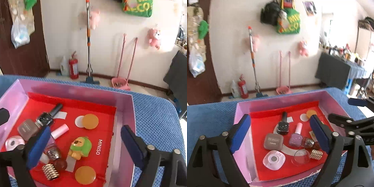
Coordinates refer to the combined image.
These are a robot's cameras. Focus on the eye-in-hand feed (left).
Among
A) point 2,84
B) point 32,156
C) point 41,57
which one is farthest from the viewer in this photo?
point 41,57

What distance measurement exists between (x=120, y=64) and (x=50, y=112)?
1194 mm

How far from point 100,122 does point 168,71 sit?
148.2 centimetres

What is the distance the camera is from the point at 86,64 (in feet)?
4.60

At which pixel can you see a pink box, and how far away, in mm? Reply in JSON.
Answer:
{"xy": [125, 116], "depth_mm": 223}

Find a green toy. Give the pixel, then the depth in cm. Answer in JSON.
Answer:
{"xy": [80, 148], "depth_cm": 16.3}

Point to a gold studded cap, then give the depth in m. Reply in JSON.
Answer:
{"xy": [51, 172], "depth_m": 0.132}

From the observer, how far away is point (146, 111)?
27.6 cm

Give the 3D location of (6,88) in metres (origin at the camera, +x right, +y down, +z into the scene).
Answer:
(-0.344, -0.023, 0.304)

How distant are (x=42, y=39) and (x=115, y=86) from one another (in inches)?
46.98

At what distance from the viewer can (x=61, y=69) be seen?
1423 millimetres

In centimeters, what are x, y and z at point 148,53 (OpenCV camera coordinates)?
(69.8, -50.6, 109.8)

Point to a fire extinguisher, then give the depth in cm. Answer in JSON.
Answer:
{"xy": [73, 68], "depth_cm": 134.1}

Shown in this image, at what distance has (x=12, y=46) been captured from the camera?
0.68 m

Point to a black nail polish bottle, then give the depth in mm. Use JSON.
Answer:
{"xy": [47, 117], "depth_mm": 218}

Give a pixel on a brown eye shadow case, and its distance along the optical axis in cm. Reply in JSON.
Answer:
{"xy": [28, 127], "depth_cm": 19.6}

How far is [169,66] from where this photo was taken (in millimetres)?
1134

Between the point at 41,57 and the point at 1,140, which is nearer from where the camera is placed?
the point at 1,140

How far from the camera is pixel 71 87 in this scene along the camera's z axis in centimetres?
23.2

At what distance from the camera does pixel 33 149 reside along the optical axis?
0.06 meters

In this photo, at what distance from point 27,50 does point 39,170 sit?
1196 millimetres

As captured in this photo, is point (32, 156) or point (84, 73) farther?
point (84, 73)

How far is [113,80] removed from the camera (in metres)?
1.38
